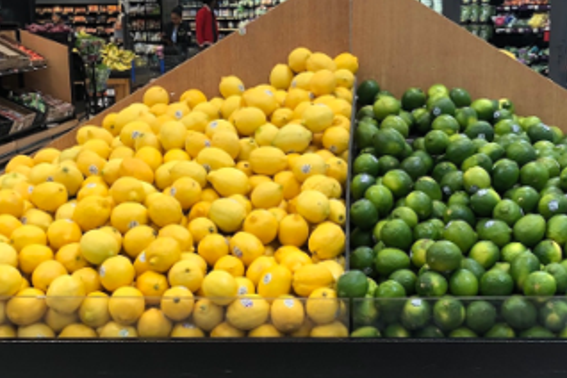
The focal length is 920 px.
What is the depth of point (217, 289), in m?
1.823
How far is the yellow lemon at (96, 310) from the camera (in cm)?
177.9
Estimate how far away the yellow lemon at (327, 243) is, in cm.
204.5
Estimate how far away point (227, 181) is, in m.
2.182
